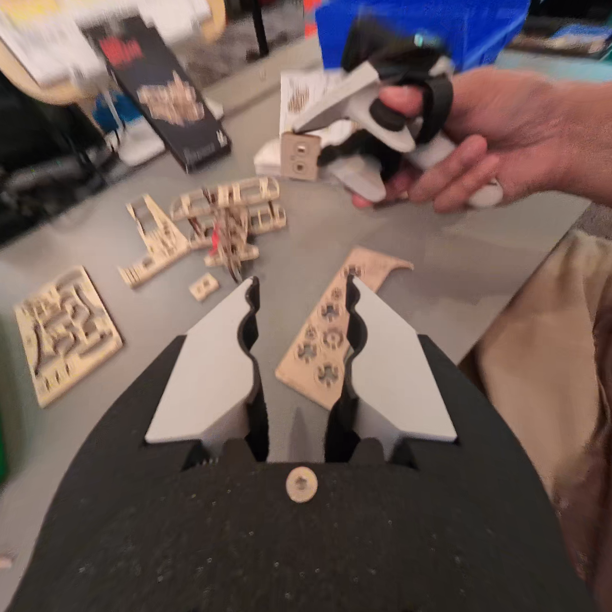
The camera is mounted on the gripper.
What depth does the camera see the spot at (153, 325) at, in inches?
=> 11.2 inches
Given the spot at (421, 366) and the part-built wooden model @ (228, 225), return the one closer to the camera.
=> The spot at (421, 366)
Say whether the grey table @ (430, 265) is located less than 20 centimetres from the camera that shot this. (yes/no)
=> No
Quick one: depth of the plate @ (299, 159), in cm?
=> 16.8 centimetres
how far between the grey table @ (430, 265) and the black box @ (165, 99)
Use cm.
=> 44.8 centimetres
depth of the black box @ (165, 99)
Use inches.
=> 15.1 inches
